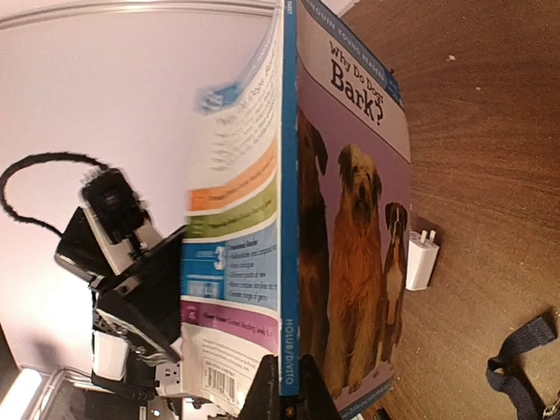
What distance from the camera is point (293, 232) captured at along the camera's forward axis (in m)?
0.08

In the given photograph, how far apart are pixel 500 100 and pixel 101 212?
0.33 metres

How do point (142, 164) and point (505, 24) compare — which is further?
point (142, 164)

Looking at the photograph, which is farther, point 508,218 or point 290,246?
point 508,218

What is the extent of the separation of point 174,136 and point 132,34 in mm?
264

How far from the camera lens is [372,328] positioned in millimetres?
136

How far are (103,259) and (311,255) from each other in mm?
231

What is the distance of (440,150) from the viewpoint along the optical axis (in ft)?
0.95

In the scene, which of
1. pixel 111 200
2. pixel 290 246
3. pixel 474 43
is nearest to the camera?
pixel 290 246

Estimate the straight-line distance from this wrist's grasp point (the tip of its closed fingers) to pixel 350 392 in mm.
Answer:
54

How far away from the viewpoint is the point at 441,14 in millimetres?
261

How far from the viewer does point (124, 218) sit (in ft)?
0.64

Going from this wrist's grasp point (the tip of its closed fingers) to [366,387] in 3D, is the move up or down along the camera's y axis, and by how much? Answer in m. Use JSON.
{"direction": "down", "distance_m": 0.040}

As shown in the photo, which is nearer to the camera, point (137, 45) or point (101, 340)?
point (101, 340)

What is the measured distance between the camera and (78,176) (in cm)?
56.2

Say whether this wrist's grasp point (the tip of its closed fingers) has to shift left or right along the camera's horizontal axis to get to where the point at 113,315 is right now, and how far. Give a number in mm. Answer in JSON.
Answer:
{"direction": "left", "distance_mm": 113}

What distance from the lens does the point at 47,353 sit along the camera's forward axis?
2.004ft

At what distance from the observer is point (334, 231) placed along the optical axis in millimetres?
114

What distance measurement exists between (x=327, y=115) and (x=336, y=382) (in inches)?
4.47

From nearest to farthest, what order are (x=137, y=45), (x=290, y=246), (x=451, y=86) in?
(x=290, y=246), (x=451, y=86), (x=137, y=45)

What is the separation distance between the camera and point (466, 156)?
252 mm

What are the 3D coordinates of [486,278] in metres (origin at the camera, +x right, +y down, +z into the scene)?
(0.184, 0.064, 0.222)

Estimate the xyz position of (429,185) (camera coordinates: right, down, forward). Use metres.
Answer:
(0.164, -0.026, 0.310)

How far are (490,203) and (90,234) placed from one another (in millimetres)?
368

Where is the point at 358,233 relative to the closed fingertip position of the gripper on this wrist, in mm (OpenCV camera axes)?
(31, -44, 35)

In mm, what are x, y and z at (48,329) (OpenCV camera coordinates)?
(-663, 341, 602)

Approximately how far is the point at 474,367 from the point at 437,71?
1.041ft
